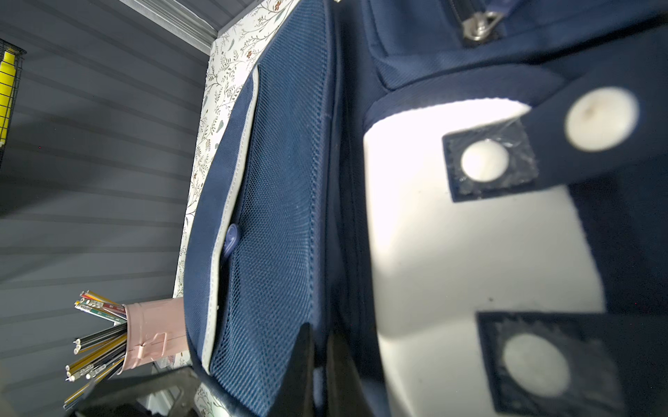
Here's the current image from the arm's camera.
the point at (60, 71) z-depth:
0.422 m
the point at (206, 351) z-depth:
0.141 m
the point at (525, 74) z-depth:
0.071 m
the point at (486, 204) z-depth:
0.072 m
